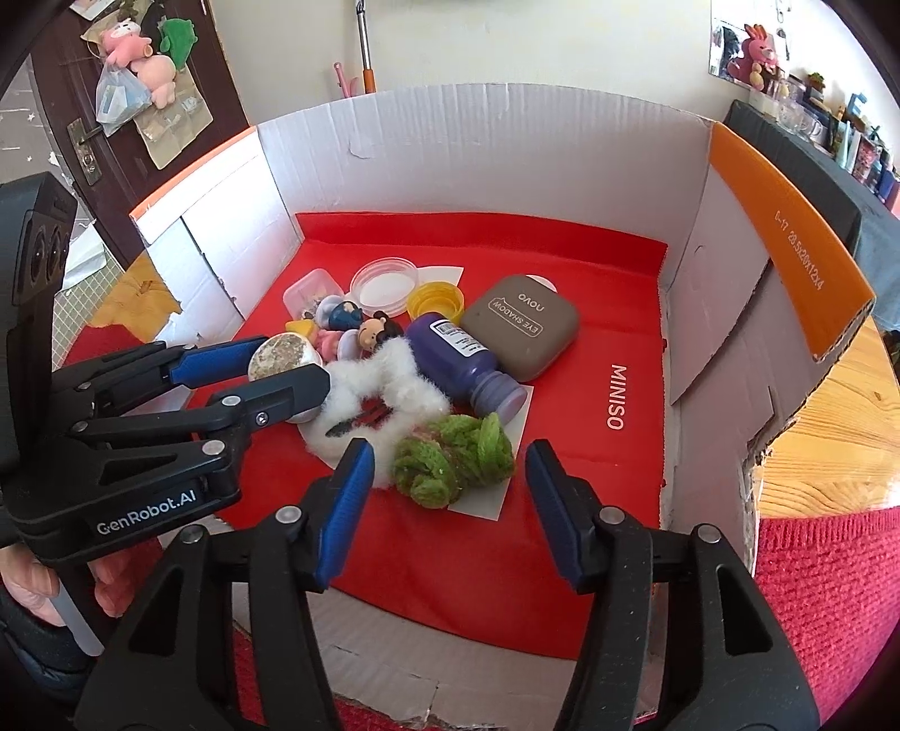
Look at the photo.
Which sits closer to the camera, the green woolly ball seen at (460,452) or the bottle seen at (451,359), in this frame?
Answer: The green woolly ball.
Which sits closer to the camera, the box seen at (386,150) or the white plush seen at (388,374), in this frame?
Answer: The white plush.
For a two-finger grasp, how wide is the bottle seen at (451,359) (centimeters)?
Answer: ~2.6 centimeters.
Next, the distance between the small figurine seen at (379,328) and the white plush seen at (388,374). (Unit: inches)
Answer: ~1.1 inches.
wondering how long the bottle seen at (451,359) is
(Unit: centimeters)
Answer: ~6.0 centimeters.
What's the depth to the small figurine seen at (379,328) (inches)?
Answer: ~6.5 inches.
